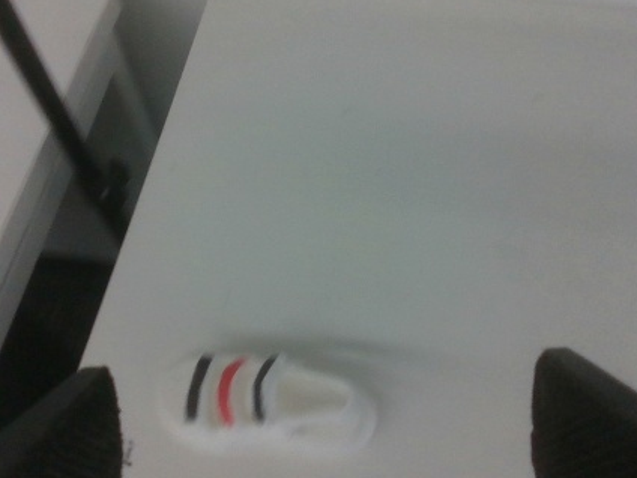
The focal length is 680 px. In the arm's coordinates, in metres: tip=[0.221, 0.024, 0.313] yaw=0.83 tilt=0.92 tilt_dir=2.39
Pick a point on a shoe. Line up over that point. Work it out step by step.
Shoe: pixel (269, 402)
Spot straight below the gripper: below the image
Error right in the image: about -0.027 m
Error up in the image: about 0.082 m
Image right, in the arm's axes = (cos(yaw), sin(yaw)) = (cos(0.83), sin(0.83)) = (0.675, 0.738)
Image up, in the arm's axes = (-sin(yaw), cos(yaw)) = (-0.738, 0.675)
Move = error right * image right + error up * image up = -0.027 * (0.675, 0.738) + 0.082 * (-0.738, 0.675) = (-0.079, 0.035) m
New position = tip + move = (0.221, 0.024) + (-0.079, 0.035) = (0.142, 0.059) m
Distance to move = sqrt((-0.079)^2 + 0.035^2) = 0.086 m
Lined up before moving (within 0.02 m)? 0.086 >= 0.02, so no
